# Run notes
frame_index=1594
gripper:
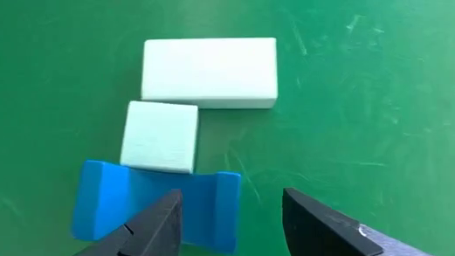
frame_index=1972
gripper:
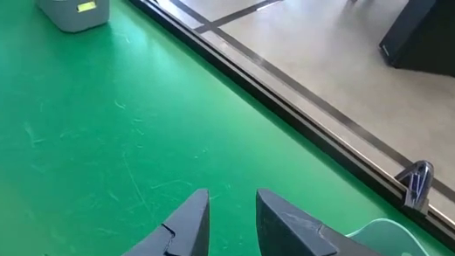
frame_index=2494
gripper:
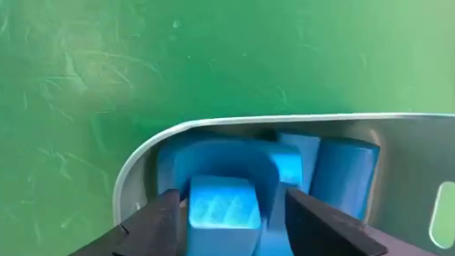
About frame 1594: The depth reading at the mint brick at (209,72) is 0.13 meters.
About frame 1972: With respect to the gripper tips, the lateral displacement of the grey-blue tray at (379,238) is 0.16 meters to the right.
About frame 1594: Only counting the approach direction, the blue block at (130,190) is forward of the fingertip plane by 0.01 meters.
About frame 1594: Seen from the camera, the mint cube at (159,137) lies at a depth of 0.12 meters.
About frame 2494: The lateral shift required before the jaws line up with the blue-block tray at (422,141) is 0.10 meters to the right.
